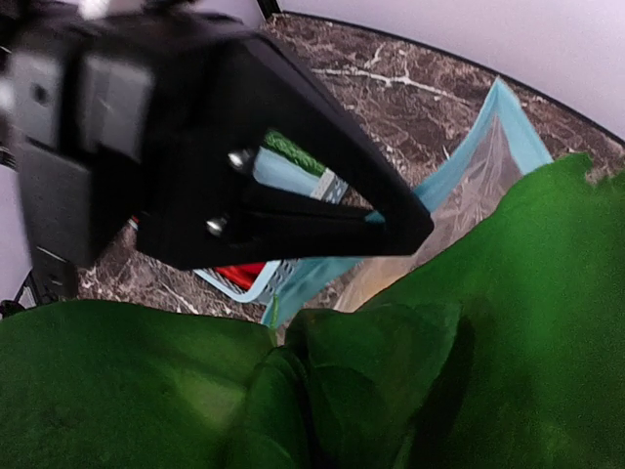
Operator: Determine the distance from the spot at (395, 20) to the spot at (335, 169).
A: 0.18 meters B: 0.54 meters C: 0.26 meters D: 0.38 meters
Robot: B: 0.54 meters
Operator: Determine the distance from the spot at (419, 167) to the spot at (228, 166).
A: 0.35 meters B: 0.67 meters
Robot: A: 0.35 meters
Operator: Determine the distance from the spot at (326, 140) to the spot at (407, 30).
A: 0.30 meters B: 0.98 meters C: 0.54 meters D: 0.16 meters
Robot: C: 0.54 meters
